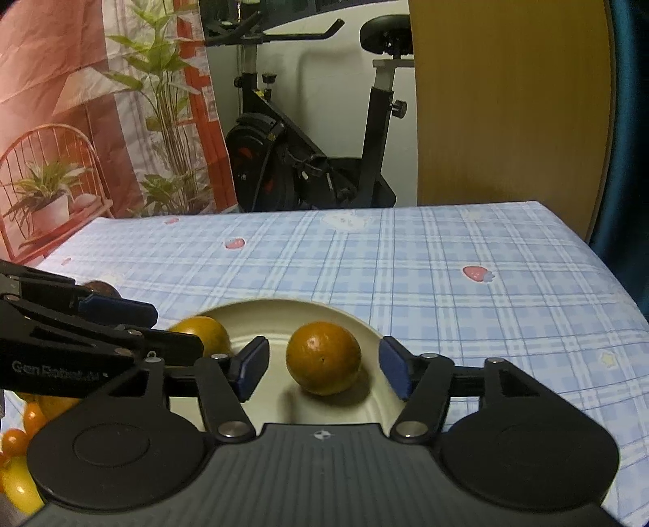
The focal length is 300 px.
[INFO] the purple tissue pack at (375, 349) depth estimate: no purple tissue pack in view
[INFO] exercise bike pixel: (292, 162)
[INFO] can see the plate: Y
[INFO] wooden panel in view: Y
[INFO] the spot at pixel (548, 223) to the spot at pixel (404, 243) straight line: 21.1 centimetres
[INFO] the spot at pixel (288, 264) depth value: 30.7 centimetres
